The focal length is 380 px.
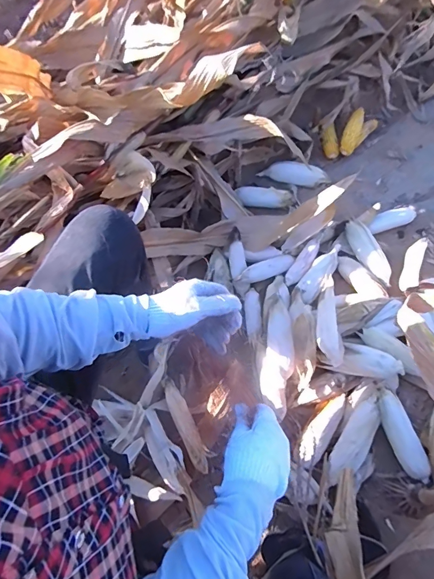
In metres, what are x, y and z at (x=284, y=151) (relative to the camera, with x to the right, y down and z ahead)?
(0.226, -0.458, 1.261)

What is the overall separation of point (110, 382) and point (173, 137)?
2.267 feet

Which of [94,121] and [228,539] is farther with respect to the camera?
[94,121]

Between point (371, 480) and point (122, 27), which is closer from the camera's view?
point (371, 480)

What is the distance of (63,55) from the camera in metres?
1.053

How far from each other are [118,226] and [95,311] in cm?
18.2

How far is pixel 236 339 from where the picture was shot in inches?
39.71

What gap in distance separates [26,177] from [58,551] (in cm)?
75.9

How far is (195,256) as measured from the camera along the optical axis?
109.3cm

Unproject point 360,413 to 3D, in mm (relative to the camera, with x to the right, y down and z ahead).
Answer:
(321, 277, 847)

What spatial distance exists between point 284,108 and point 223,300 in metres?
0.948

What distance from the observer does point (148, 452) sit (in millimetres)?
867

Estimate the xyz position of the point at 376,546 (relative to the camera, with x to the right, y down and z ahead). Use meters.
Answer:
(0.312, 0.504, 0.744)

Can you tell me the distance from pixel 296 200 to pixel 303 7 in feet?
1.999

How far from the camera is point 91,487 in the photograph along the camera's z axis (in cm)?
34.6

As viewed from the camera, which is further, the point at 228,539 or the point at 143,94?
the point at 143,94

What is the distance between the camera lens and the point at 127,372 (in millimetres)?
1009

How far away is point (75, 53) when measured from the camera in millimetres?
1060

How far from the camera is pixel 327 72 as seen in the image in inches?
50.41

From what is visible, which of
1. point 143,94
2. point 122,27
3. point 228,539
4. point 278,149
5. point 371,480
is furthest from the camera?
point 278,149

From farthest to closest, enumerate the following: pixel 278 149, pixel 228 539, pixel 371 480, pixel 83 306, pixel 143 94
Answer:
pixel 278 149
pixel 371 480
pixel 143 94
pixel 83 306
pixel 228 539

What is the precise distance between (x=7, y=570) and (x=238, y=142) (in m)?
1.050

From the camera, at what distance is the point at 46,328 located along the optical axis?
449 millimetres
